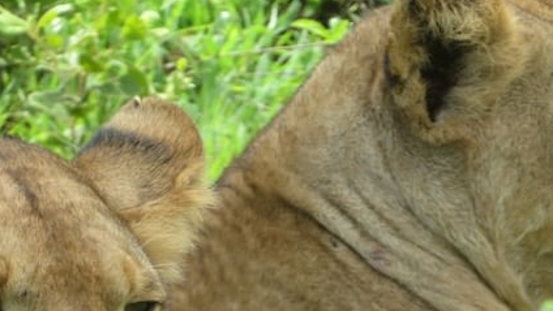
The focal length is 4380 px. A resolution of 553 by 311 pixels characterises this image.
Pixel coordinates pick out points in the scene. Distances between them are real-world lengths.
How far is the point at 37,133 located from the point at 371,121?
11.1 ft

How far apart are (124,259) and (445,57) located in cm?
192

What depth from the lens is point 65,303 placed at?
5938 mm

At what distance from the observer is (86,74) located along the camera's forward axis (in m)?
11.3

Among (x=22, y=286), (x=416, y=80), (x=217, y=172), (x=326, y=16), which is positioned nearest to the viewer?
(x=22, y=286)

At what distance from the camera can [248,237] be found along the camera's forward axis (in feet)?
26.7

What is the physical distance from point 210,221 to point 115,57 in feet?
10.4

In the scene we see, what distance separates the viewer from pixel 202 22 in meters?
13.3

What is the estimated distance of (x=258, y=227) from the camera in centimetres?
816

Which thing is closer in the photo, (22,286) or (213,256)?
(22,286)

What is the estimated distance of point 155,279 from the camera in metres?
6.31

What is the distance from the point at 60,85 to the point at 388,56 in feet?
11.5

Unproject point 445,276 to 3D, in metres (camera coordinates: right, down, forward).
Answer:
(0.32, 0.23, 8.17)

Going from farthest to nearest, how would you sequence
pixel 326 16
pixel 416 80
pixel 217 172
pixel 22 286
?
pixel 326 16 > pixel 217 172 > pixel 416 80 > pixel 22 286

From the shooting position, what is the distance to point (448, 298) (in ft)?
26.7

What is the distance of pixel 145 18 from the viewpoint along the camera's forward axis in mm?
11494

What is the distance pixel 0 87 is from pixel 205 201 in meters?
4.88

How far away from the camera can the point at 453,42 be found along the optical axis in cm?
791

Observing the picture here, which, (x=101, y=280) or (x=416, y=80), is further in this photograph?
(x=416, y=80)

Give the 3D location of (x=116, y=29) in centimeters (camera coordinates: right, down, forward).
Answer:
(-41, -33, 1137)

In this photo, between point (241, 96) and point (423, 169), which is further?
point (241, 96)

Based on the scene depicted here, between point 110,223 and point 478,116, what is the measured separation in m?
1.79

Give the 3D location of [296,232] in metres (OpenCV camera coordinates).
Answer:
(0.04, 0.14, 8.16)
